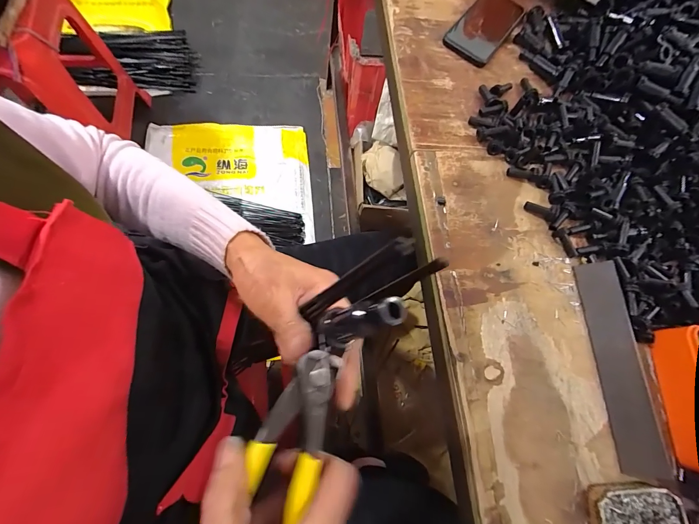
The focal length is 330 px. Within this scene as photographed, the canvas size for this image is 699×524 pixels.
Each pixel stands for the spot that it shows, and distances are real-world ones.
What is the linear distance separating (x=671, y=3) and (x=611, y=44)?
0.135 meters

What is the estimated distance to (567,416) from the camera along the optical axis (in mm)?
344

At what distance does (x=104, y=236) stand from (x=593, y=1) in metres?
0.718

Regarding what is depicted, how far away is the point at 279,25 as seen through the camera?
4.586 feet

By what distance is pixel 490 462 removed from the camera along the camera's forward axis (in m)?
0.320

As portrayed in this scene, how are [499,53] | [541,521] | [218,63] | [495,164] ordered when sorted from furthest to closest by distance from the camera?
[218,63] → [499,53] → [495,164] → [541,521]

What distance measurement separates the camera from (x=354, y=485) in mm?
201

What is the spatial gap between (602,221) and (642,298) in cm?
10.0

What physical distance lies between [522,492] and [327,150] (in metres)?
1.165

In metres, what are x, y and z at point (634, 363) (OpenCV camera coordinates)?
(0.299, 0.107, 0.347)

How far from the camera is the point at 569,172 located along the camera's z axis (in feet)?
1.449

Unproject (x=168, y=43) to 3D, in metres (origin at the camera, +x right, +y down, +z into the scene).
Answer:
(-0.673, -0.814, 1.231)

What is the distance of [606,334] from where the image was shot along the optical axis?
36.6 centimetres

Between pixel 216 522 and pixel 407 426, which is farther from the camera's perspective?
pixel 407 426

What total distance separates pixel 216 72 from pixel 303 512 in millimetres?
1495

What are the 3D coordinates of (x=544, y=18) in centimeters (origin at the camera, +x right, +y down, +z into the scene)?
(30.2, -37.8, 51.3)

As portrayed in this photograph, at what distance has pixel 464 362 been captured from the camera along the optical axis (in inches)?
13.70

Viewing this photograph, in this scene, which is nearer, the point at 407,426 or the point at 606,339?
the point at 606,339

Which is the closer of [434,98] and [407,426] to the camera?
[434,98]

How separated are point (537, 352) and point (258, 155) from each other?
1100 mm

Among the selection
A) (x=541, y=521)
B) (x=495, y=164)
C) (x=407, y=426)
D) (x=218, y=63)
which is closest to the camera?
(x=541, y=521)

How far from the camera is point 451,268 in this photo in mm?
380

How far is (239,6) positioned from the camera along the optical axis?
1.384m
